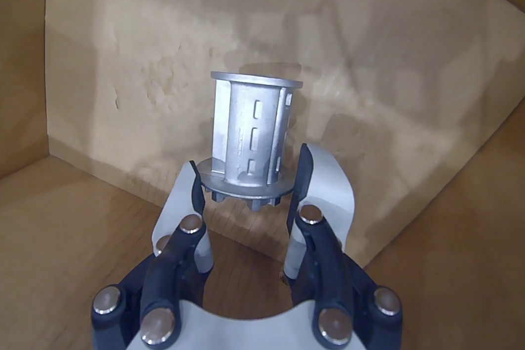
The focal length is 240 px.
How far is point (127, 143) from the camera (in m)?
0.18
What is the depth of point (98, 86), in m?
0.17
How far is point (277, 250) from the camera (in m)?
0.20
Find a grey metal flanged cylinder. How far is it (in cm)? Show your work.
Pixel: (252, 108)
Edges: (242, 199), (256, 75)
Apparent span = sqrt((256 - 242)^2 + (199 - 75)^2) = 125 px
True span ≈ 5.4 cm
Depth = focal length * true span / apparent span = 240 * 5.4 / 125 = 10.4 cm
